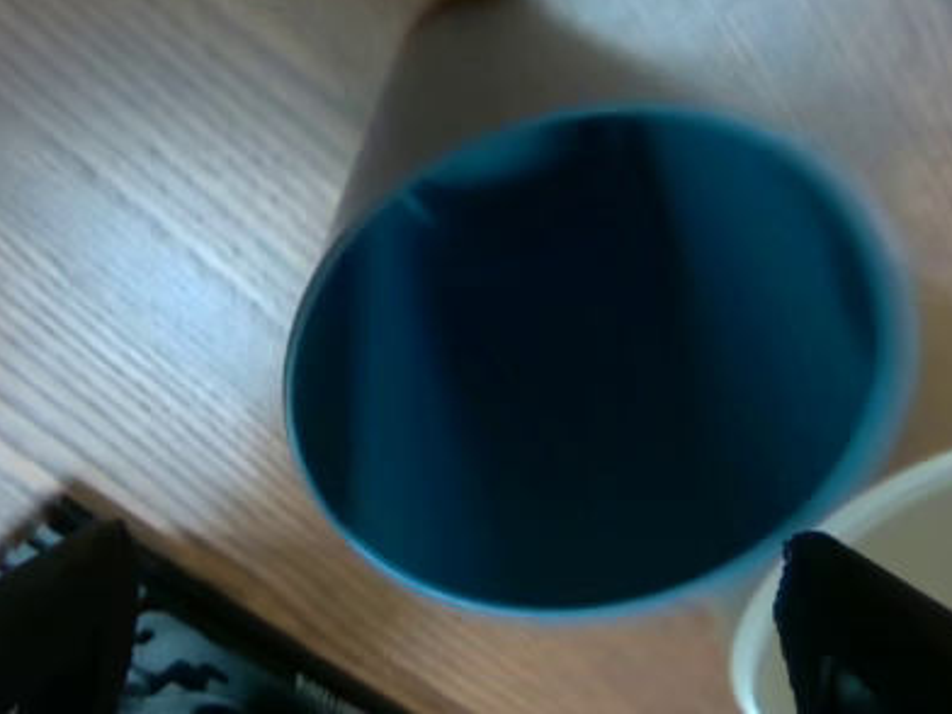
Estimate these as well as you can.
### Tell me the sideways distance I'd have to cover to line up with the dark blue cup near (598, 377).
right by 32 mm

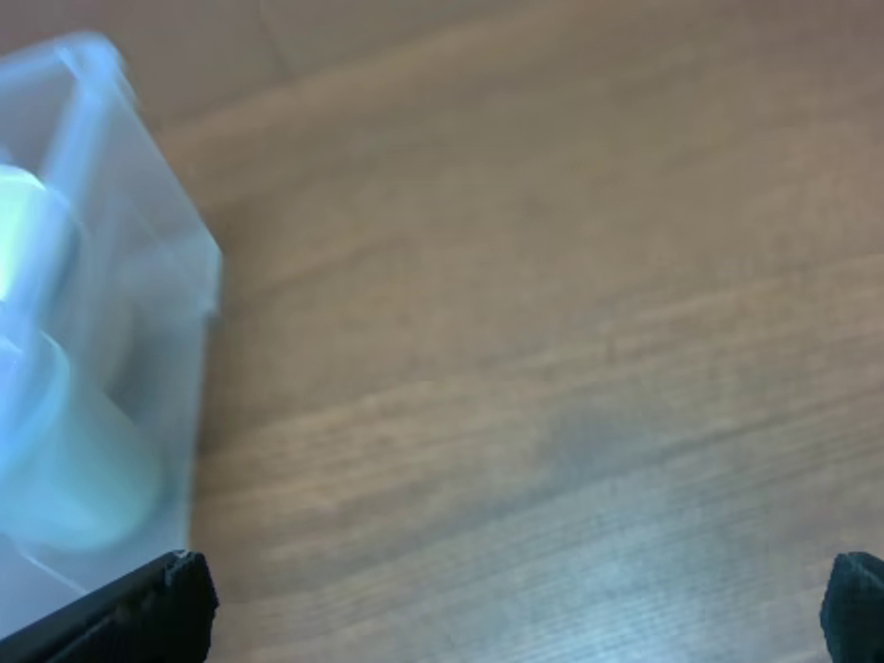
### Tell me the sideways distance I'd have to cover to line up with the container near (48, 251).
left by 175 mm

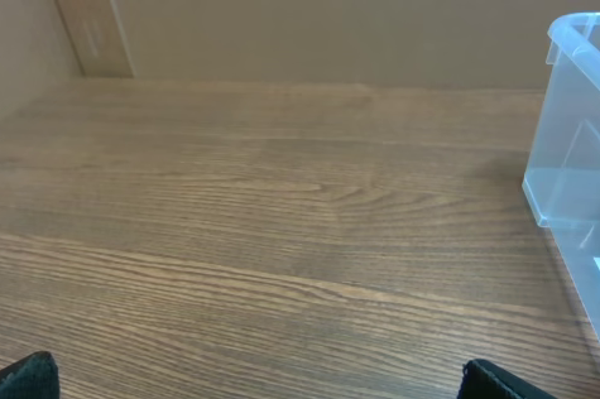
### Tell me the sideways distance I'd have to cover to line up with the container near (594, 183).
right by 205 mm

